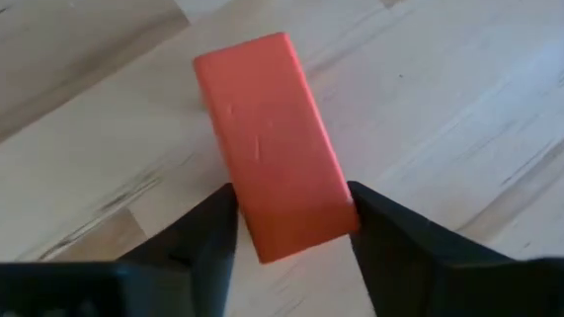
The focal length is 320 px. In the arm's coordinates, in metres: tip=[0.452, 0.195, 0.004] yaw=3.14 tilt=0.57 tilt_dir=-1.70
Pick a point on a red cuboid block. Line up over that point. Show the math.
Red cuboid block: at (274, 139)
Going straight down, the gripper lands at: (295, 194)
Error right in the image ≈ -0.010 m
Error up in the image ≈ 0.015 m
Image right, in the arm's axes = (cos(yaw), sin(yaw)) = (cos(3.14), sin(3.14)) = (-1.000, 0.002)
Image up, in the arm's axes = (-sin(yaw), cos(yaw)) = (-0.002, -1.000)
Move = error right × image right + error up × image up = -0.010 × (-1.000, 0.002) + 0.015 × (-0.002, -1.000) = (0.010, -0.015) m
Target = tip + move = (0.452, 0.195) + (0.010, -0.015) = (0.462, 0.180) m
Length of the move = √(0.010² + (-0.015)²) = 0.018 m
Lined up to begin with (within 0.02 m)? 0.018 < 0.02, so yes
